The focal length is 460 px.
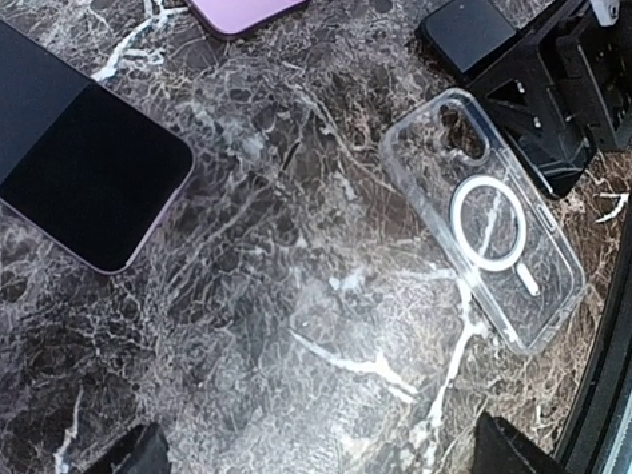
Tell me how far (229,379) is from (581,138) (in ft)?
0.682

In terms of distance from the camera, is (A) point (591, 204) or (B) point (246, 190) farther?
(A) point (591, 204)

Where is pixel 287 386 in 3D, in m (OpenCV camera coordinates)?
(-0.012, 0.067, 0.198)

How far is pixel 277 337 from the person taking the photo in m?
0.201

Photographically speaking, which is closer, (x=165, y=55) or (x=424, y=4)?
(x=165, y=55)

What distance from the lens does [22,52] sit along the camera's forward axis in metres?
0.177

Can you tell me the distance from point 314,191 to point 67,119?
0.122m

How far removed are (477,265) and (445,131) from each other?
0.079 metres

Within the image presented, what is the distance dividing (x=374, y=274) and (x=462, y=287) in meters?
0.053

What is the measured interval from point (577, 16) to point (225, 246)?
0.196 metres

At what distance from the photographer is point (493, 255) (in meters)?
0.247

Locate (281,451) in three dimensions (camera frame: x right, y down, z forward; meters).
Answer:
(-0.015, 0.096, 0.190)

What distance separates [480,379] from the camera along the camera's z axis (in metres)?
0.228

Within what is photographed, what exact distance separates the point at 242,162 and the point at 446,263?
4.62 inches

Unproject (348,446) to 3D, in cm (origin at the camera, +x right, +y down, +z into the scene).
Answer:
(1.5, 9.8, 20.0)

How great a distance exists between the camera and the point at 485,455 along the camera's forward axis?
0.087 metres

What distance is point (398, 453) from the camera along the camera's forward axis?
0.206 metres

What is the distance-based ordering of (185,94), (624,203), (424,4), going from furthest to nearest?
(624,203)
(424,4)
(185,94)

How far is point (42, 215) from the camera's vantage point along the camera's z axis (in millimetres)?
172

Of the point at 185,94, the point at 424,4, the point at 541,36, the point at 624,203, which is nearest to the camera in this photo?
the point at 541,36

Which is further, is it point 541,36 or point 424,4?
point 424,4

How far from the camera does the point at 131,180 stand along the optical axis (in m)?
0.187

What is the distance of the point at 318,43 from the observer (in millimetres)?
241
